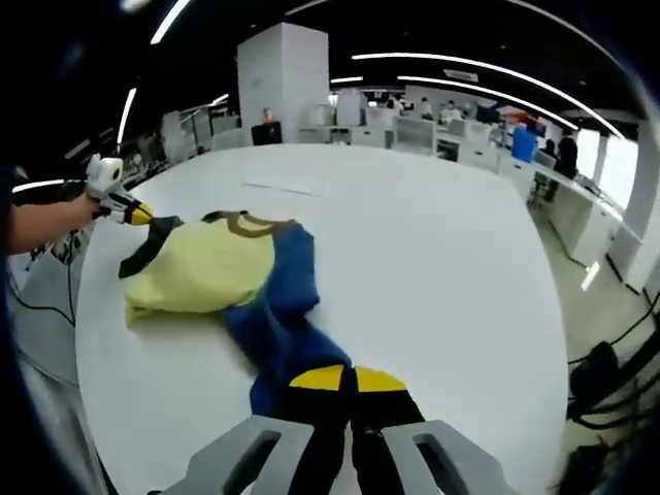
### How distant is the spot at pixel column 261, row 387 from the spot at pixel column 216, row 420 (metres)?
0.056

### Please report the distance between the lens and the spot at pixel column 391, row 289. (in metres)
0.226

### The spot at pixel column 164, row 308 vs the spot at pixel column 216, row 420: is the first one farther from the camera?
Yes

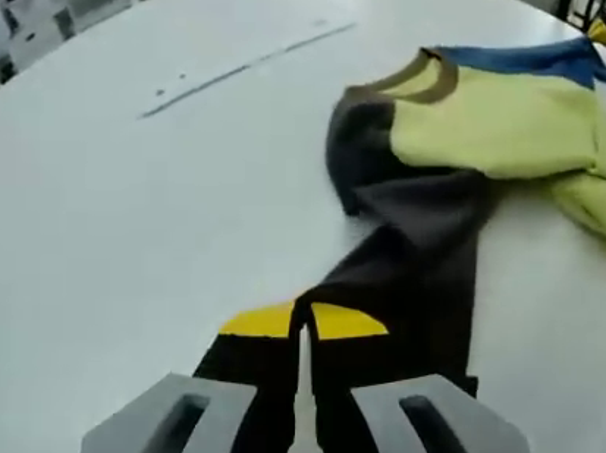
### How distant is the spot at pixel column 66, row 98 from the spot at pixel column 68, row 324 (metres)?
0.349

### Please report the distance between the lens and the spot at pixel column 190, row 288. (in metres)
0.178

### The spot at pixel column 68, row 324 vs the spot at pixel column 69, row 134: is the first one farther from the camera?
No

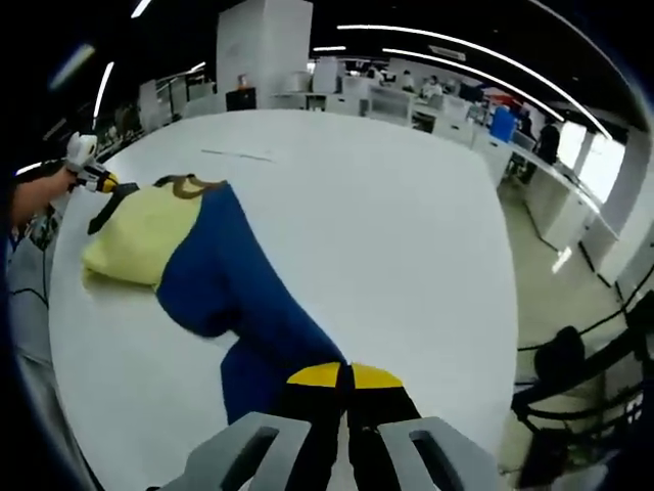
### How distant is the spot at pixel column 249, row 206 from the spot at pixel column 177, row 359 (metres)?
0.212

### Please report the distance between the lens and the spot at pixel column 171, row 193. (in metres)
0.277

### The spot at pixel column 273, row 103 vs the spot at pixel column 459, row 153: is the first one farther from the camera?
Yes

